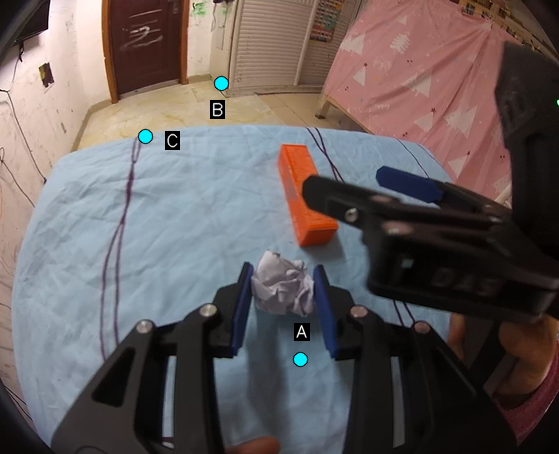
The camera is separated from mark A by 11 cm.
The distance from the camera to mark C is 19 cm.
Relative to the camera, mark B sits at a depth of 175 cm.
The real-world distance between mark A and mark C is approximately 26 cm.
